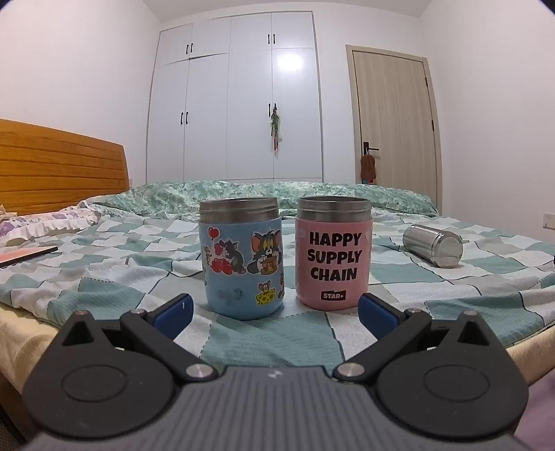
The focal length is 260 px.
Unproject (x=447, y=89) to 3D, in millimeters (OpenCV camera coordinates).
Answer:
(1671, -1390, 1854)

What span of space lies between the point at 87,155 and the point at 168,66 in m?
1.488

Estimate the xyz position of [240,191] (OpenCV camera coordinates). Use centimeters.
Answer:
(-17.9, -19.5, 124.6)

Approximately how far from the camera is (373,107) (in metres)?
2.152

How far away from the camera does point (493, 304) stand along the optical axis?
0.658ft

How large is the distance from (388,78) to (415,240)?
2.405m

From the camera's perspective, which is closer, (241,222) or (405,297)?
(241,222)

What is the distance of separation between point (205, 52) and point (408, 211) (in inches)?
97.43

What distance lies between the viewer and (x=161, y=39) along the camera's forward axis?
7.045 feet

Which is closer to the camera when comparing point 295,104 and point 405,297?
point 405,297

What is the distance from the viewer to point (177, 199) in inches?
47.12

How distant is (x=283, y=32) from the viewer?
2.086 metres

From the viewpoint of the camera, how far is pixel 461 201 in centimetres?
192.6

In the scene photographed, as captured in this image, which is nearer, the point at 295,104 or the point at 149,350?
the point at 149,350

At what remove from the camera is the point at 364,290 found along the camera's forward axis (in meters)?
0.256

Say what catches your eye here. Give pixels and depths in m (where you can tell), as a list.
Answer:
- blue cartoon cup [241,258]: 0.222 m
- small steel cup [433,249]: 0.374 m
- wooden headboard [59,162]: 1.119 m
- pillow [45,221]
- book [25,255]

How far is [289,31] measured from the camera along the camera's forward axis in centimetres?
208.1

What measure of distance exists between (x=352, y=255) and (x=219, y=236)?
0.123 m
